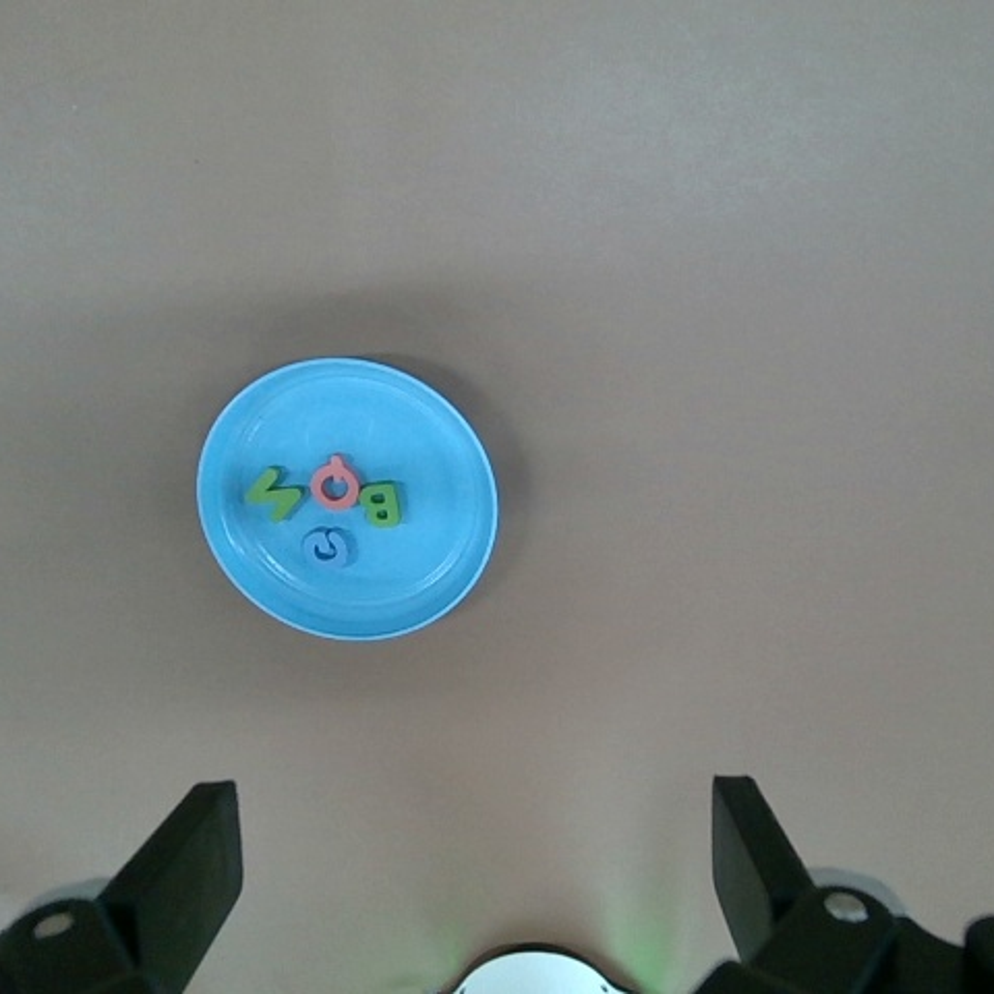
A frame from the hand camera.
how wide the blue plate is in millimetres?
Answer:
196mm
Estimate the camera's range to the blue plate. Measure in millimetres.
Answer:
565mm
